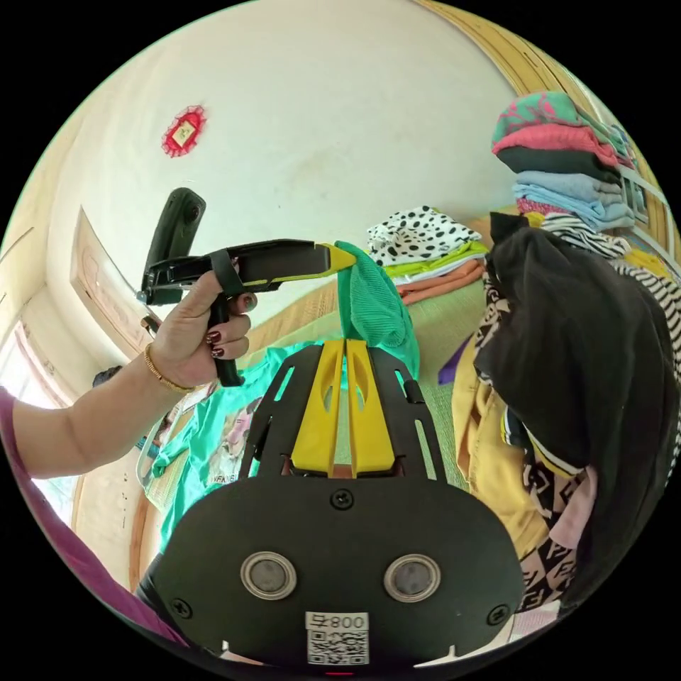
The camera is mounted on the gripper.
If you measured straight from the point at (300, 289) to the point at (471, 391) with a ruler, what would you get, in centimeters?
83.7
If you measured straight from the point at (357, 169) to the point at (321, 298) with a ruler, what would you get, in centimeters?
53.5
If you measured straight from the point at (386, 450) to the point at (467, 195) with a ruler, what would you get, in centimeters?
95.3
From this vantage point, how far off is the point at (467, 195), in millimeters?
565
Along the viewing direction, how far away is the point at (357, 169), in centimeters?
57.3
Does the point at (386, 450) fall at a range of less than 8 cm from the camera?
Yes.
